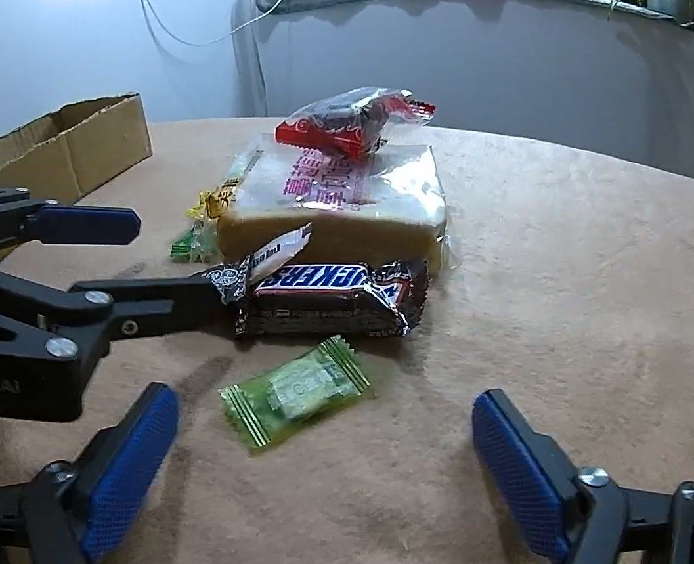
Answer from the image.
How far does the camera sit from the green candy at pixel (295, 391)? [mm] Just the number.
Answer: 130
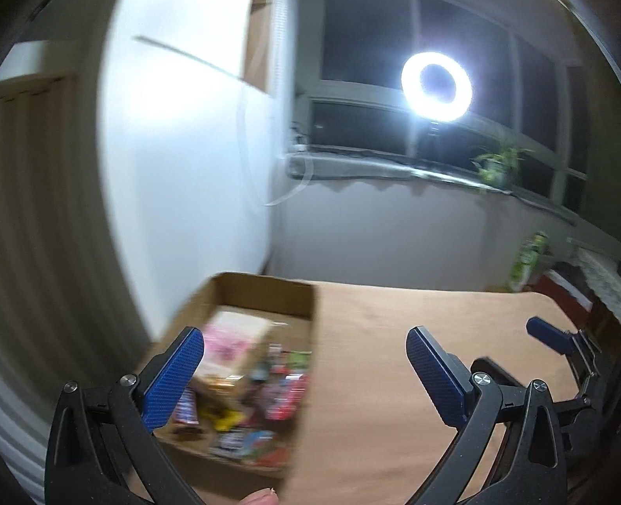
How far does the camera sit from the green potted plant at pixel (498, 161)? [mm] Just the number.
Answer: 643
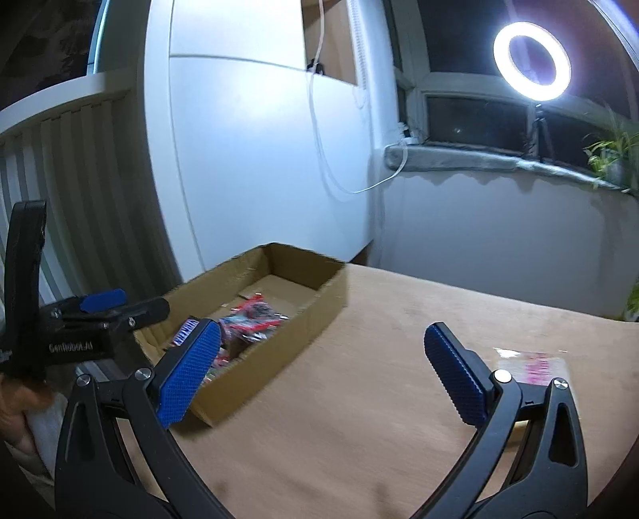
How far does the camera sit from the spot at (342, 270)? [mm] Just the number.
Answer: 303
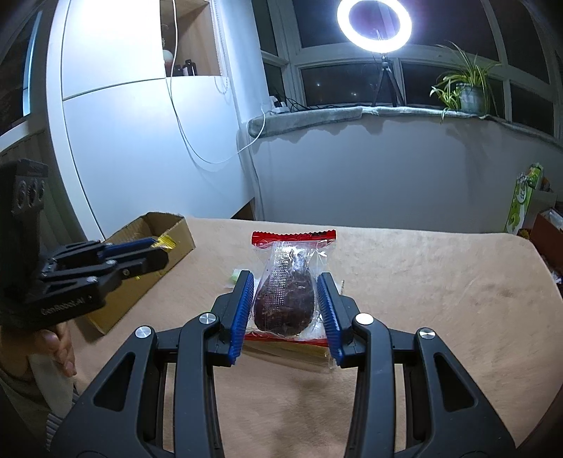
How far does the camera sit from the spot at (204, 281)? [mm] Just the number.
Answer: 302
